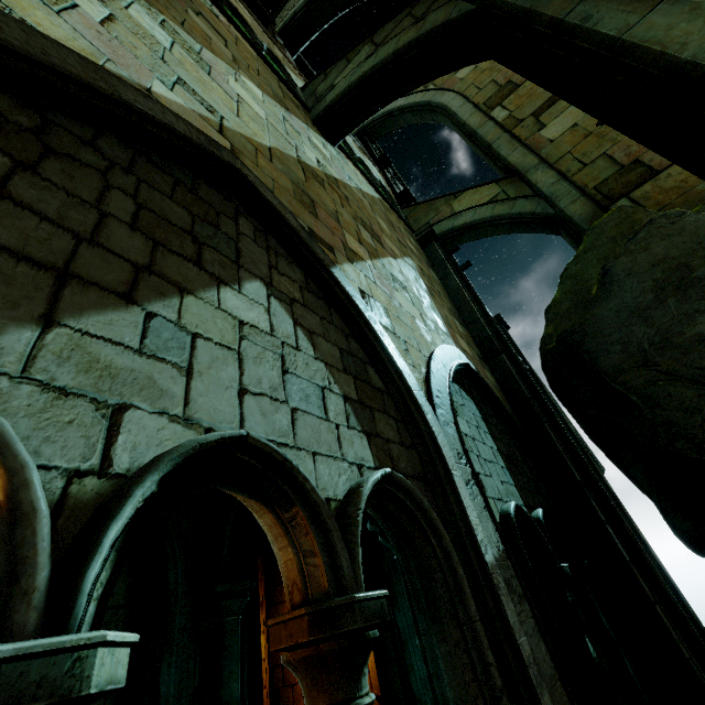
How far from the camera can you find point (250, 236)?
2.48m

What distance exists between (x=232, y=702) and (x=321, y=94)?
9611 mm

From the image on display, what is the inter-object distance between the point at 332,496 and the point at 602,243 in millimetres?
6809

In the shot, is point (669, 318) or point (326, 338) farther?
point (669, 318)

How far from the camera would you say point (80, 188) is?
1.53 meters

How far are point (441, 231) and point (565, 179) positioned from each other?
9.92 ft

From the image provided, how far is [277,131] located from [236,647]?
232 inches

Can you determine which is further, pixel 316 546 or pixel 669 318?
pixel 669 318

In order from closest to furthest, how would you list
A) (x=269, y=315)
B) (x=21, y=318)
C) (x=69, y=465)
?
(x=69, y=465) → (x=21, y=318) → (x=269, y=315)

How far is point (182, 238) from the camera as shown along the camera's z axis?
1.89 metres

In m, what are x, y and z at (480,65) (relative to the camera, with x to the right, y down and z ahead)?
(4.16, -9.29, 11.41)

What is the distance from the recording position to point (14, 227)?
1208mm

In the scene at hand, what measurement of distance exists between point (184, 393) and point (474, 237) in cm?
956

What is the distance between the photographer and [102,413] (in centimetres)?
110

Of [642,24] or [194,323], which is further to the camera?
[642,24]

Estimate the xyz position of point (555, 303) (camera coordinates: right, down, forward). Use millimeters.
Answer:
(3570, -861, 6191)

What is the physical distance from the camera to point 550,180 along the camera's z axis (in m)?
8.02

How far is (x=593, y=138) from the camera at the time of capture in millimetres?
7812

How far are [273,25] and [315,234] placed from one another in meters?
14.4

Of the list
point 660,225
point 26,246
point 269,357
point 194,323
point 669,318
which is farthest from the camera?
point 660,225

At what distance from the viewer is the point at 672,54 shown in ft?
8.63

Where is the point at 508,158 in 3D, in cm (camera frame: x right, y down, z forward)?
(401, -501, 908)

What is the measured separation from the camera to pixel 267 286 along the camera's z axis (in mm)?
2305
